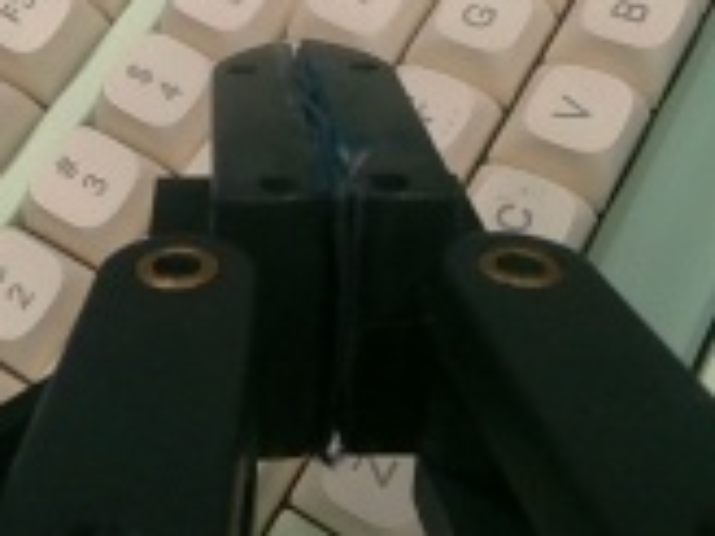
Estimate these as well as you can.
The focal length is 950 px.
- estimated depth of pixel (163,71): 140 millimeters
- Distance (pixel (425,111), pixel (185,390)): 83 millimeters
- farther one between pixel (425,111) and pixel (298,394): pixel (425,111)
